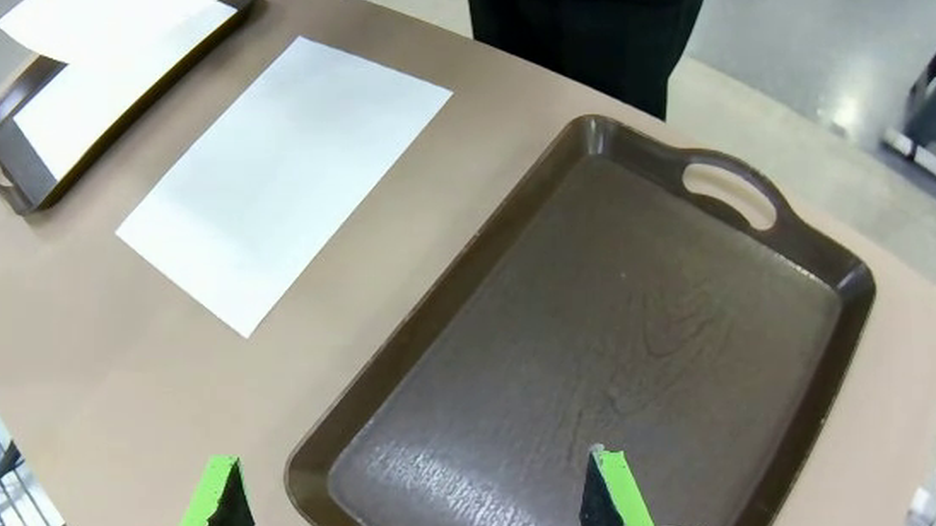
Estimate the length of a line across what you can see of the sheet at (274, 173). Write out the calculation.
True size ≈ 30.0 cm
Opposite edges: (180, 286), (368, 62)
Size in the image = sqrt((368 - 180)^2 + (286 - 62)^2) = 292 px
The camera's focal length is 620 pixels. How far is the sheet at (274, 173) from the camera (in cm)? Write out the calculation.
Depth = focal length * true size / size in the image = 620 * 30.0 / 292 = 63.7 cm
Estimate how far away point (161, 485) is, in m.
0.490
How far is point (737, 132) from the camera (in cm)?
144.7
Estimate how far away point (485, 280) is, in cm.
47.3
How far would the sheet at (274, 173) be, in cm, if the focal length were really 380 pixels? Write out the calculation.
Depth = focal length * true size / size in the image = 380 * 30.0 / 292 = 39.0 cm
